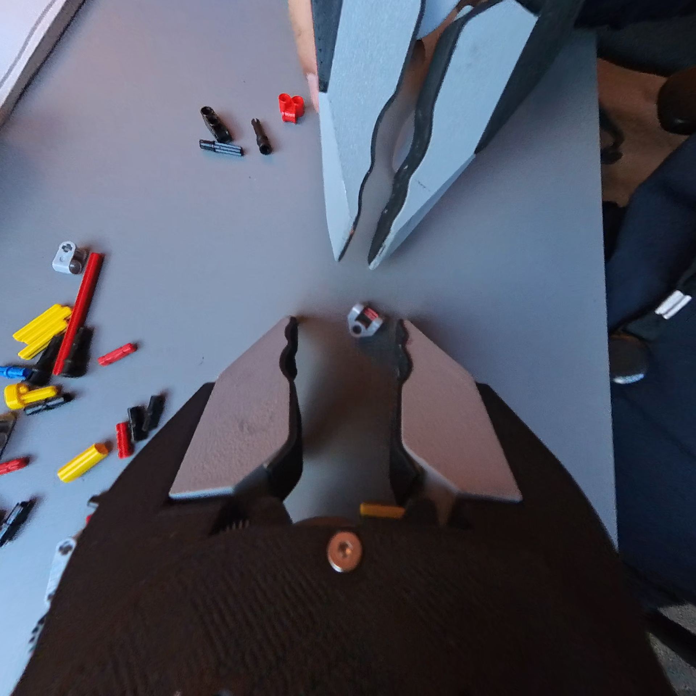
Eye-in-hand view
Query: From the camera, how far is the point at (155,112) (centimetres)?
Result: 17.8 cm
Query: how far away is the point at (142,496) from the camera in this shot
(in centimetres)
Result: 6.2 cm
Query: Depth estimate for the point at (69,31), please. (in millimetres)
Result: 187 mm
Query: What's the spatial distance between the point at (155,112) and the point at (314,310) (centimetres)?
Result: 15.9 cm
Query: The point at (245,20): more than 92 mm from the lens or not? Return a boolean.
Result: True
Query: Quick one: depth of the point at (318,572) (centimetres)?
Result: 4.7 cm
